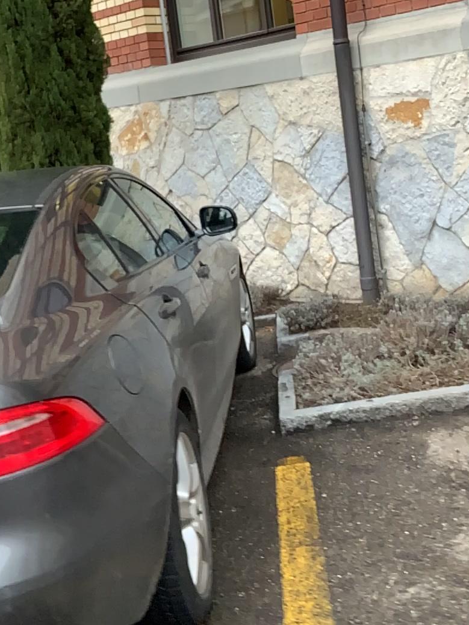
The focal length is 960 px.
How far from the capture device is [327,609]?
288 centimetres

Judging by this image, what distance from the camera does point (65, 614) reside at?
227 cm

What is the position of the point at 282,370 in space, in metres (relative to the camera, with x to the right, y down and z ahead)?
(0.24, 0.29, 4.84)

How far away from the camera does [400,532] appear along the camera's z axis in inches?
129

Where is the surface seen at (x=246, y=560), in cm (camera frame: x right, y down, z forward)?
(4, 81, 327)

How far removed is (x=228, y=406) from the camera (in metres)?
4.87

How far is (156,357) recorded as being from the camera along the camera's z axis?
9.08 ft

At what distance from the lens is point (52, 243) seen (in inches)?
112

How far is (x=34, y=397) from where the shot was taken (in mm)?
2403

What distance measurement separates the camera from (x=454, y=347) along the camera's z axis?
15.7 ft

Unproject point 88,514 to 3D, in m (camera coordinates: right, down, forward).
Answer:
(-0.33, 0.46, 2.28)

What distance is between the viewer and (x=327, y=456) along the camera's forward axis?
163 inches
